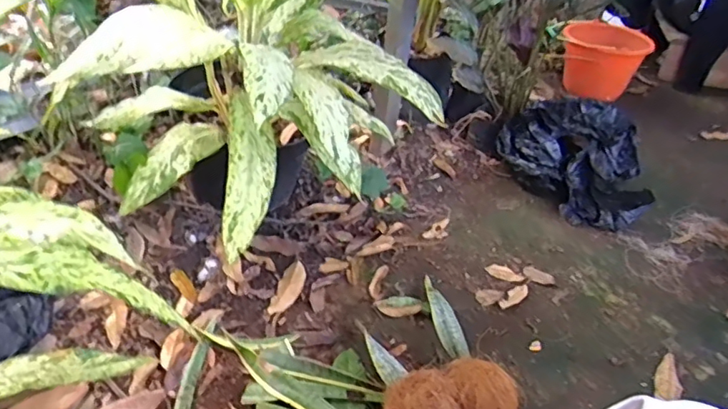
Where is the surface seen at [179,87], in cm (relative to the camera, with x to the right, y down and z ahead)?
(-35.2, -22.4, 107.5)

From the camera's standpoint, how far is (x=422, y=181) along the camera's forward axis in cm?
138.6

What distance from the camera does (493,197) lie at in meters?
1.355

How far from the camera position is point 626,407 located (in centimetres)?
43.6

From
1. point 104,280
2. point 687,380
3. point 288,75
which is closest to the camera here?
point 104,280

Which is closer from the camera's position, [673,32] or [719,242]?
[719,242]

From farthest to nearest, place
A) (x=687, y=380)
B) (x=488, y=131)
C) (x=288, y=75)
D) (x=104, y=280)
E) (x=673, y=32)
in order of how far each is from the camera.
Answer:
(x=673, y=32) → (x=488, y=131) → (x=687, y=380) → (x=288, y=75) → (x=104, y=280)

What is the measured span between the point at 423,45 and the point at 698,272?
2.727 ft

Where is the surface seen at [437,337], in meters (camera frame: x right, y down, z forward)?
(0.130, 0.235, 0.997)

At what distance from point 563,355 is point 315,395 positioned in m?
0.441

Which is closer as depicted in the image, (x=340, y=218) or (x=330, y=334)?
(x=330, y=334)

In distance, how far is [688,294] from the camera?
1103 mm

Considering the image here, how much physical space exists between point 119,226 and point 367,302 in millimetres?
512

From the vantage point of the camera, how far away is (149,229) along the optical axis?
1118 millimetres

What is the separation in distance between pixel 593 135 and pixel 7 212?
1.287 meters

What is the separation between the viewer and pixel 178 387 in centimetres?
92.3

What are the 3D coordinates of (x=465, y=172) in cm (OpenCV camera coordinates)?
(26.2, -8.2, 144.3)

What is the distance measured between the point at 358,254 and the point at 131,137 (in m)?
0.547

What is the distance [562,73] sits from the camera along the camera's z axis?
1.874m

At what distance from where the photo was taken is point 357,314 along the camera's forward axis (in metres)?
1.059

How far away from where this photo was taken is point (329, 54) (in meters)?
0.905

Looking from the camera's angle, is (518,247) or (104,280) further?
(518,247)

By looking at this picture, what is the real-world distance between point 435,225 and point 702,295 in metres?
0.543
